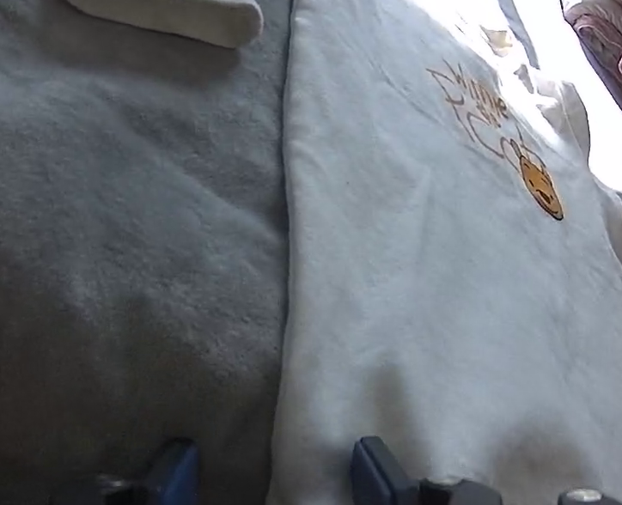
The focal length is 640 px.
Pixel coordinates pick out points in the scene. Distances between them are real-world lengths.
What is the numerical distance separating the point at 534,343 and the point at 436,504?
19.5 cm

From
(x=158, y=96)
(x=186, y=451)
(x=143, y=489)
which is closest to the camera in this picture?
(x=143, y=489)

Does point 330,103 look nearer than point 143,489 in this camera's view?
No

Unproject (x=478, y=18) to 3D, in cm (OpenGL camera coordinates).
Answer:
(15.7, 22.0, -55.9)

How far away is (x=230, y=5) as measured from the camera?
0.23 meters

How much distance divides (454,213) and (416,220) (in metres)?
0.04

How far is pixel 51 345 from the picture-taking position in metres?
0.13

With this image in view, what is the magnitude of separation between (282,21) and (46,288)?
18.7cm

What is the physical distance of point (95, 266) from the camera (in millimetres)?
149

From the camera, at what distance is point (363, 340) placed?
0.19 metres

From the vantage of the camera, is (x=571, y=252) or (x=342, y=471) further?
(x=571, y=252)

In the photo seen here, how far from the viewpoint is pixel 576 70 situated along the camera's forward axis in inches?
32.75

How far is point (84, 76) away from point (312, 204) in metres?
0.09

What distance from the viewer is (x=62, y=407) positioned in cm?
13.1

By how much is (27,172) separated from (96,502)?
90mm

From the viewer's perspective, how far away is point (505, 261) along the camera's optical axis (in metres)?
0.30

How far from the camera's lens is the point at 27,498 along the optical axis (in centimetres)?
12.1

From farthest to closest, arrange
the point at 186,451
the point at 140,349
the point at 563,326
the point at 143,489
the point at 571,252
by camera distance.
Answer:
the point at 571,252
the point at 563,326
the point at 140,349
the point at 186,451
the point at 143,489

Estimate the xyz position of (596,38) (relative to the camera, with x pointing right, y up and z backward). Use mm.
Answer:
(546, 415, -1096)

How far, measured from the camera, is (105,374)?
0.458ft

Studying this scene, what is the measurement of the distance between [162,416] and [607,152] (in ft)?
2.21

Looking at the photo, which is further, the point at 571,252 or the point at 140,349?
the point at 571,252

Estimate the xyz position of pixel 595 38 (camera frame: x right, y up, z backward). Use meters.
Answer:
(0.544, 0.415, -1.096)
